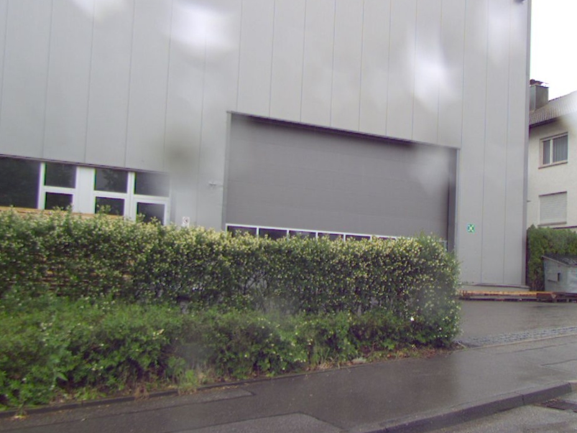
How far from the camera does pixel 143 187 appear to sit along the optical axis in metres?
17.1

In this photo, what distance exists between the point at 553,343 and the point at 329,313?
3914 mm

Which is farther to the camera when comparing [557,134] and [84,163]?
[557,134]

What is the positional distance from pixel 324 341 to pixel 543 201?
24.9 m

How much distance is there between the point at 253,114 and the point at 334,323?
1128cm

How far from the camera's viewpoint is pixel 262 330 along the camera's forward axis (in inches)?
274

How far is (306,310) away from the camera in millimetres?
8299

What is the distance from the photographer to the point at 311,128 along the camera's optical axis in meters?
19.4

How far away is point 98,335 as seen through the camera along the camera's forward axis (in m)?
6.19

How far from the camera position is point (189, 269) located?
778 cm

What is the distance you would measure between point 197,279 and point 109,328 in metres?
1.86

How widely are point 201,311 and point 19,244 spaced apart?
231cm

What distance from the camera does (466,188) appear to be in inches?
821

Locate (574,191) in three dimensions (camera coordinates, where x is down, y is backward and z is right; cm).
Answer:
(-113, -2760, 1316)

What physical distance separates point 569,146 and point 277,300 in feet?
81.5

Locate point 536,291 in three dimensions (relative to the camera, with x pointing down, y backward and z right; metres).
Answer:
(2.43, -20.16, 8.36)

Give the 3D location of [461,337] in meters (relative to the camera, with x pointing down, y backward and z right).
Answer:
(1.87, -9.69, 2.78)

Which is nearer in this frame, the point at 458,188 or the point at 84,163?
the point at 84,163

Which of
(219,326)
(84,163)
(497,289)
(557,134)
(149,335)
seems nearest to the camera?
(149,335)

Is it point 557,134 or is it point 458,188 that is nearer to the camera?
point 458,188

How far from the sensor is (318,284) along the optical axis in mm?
8275

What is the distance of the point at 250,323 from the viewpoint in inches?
275

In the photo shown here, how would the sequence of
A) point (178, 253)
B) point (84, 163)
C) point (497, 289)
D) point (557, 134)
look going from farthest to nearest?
point (557, 134), point (497, 289), point (84, 163), point (178, 253)
